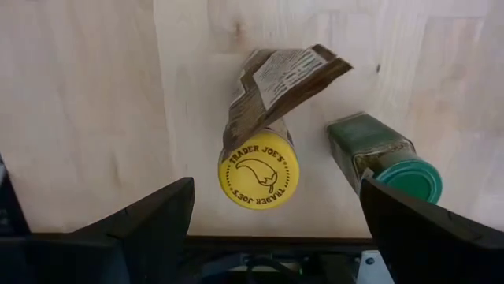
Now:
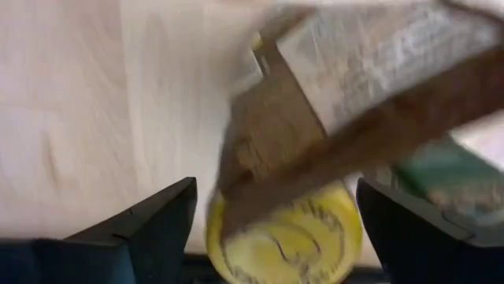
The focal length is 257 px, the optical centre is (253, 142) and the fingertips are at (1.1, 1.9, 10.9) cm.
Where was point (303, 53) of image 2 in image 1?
[263, 77]
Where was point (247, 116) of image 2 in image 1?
[235, 112]
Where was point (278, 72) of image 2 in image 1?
[250, 89]
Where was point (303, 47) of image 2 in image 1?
[263, 74]
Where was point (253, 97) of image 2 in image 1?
[237, 103]
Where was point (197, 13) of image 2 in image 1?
[208, 61]
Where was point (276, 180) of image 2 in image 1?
[246, 135]
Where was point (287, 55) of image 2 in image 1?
[256, 80]
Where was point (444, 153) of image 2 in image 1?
[361, 125]
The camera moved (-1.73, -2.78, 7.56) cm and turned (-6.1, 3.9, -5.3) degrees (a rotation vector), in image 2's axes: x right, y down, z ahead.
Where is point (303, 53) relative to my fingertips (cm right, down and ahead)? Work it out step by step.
Match in image 1: (263, 77)
Lens distortion: small
Without the rotation = (263, 77) rotated by (6.1, -3.9, 5.3) degrees = (253, 48)
Shift in x = 253 - 303 = -50 px
Pixels from centre = 253 - 253 = 0 px
Depth = (focal length · move right - pixels from centre · move ahead) / shift = (257 · (-1.73) - 0 · 7.56) / (-50) = (-444.61 - 0) / (-50) = -444.61 / (-50) = 8.9 cm
Right of the camera = (x - centre x) · depth / focal length = (303 - 253) · 8.9 / 257 = 1.7 cm
Down from the camera = (y - centre y) · depth / focal length = (53 - 142) · 8.9 / 257 = -3.1 cm
Offset = (right, down, depth) - fingertips = (1.7, -3.1, 8.9) - (1.1, 1.9, 10.9) = (0.6, -5.0, -2.0) cm
Between the fingers? no
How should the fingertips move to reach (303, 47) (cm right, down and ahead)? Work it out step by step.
Match in image 1: (263, 74)
Lens distortion: small
Without the rotation = (263, 74) rotated by (6.1, -3.9, 5.3) degrees = (253, 44)
Shift in x = 253 - 303 = -50 px
Pixels from centre = 253 - 253 = 0 px
Depth = (focal length · move right - pixels from centre · move ahead) / shift = (257 · (-1.73) - 0 · 7.56) / (-50) = (-444.61 - 0) / (-50) = -444.61 / (-50) = 8.9 cm
Right of the camera = (x - centre x) · depth / focal length = (303 - 253) · 8.9 / 257 = 1.7 cm
Down from the camera = (y - centre y) · depth / focal length = (47 - 142) · 8.9 / 257 = -3.3 cm
Offset = (right, down, depth) - fingertips = (1.7, -3.3, 8.9) - (1.1, 1.9, 10.9) = (0.6, -5.2, -2.0) cm
Between the fingers? no
